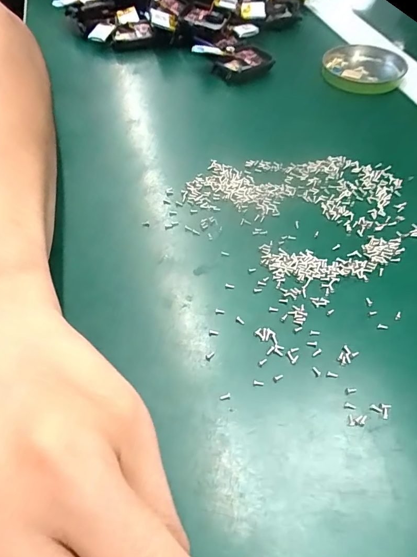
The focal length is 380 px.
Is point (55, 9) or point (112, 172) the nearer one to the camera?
point (55, 9)

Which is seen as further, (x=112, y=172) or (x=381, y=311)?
(x=112, y=172)

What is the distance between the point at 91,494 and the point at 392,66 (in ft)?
1.26

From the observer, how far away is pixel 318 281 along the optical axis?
19.4 centimetres

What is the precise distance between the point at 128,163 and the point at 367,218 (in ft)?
1.23

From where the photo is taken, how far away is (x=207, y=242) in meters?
0.21

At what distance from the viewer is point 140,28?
35.5 cm

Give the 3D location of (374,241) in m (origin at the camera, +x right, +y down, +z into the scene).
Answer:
(0.090, -0.020, 0.208)

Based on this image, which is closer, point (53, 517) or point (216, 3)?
point (53, 517)

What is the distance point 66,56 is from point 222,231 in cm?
32.7

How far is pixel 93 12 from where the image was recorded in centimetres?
38.4

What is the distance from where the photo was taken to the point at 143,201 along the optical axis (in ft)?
1.84

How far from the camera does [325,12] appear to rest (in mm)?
462

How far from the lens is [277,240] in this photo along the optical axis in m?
0.21

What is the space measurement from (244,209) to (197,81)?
16.3 cm

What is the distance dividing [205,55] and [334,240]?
214 millimetres

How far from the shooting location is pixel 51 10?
0.40 metres

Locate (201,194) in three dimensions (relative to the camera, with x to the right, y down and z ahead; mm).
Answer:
(-4, -51, 234)

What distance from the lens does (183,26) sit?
0.33m

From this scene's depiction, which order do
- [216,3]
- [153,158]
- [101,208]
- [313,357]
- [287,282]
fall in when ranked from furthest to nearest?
[101,208]
[153,158]
[216,3]
[287,282]
[313,357]

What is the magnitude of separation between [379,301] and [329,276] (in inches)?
1.05

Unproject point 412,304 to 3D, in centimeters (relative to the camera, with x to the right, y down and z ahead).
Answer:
(9.8, 1.3, 18.4)

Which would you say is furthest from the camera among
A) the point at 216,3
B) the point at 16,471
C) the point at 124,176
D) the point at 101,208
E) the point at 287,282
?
the point at 101,208
